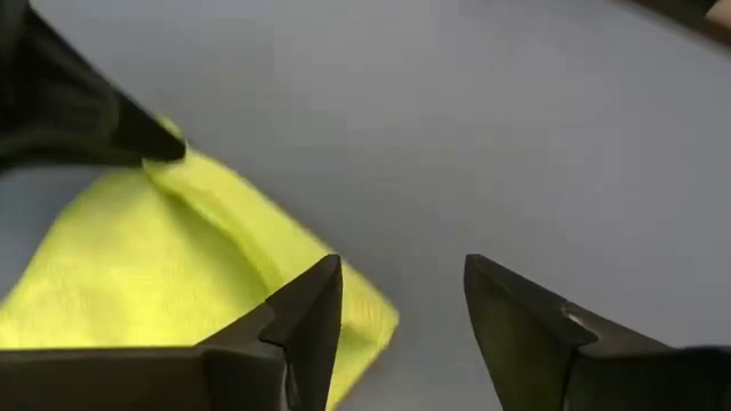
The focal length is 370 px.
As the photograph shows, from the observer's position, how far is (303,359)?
6.8 centimetres

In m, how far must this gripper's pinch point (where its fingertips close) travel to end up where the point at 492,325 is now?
0.031

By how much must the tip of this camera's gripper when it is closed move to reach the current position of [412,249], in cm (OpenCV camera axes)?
(1.0, -0.1, 5.7)

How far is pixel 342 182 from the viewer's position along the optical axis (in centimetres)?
17.9

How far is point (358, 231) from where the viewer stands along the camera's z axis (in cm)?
17.1

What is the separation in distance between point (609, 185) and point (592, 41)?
8.0 centimetres

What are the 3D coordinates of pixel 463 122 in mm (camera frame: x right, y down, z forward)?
(47, -43, 183)

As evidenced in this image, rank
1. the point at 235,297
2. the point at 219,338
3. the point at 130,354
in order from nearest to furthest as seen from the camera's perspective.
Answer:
the point at 130,354, the point at 219,338, the point at 235,297

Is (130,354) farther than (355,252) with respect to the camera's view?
No

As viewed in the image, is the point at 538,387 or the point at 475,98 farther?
the point at 475,98

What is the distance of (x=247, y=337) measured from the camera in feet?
0.200

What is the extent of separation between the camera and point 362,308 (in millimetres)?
156

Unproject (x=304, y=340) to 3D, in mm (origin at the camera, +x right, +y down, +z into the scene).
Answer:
(-12, 24, 68)

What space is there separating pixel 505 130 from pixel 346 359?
0.129 m

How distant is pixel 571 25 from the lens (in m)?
0.195

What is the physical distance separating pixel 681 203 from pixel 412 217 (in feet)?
0.390

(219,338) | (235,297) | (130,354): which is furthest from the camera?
(235,297)

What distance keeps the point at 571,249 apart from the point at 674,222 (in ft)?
0.154

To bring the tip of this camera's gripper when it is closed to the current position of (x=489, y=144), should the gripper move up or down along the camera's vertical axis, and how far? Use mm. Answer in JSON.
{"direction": "up", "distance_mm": 50}

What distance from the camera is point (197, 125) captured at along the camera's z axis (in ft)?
0.633

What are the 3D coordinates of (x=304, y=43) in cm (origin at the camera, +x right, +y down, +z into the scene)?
(-3.6, -9.1, 20.3)

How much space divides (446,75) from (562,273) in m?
0.111

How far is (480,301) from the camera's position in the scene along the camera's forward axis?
0.093 m

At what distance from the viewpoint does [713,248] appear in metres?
0.156

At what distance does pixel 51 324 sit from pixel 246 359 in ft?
0.573

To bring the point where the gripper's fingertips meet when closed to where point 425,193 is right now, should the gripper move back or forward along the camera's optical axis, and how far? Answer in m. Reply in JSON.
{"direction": "forward", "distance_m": 0.064}

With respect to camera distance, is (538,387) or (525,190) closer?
(538,387)
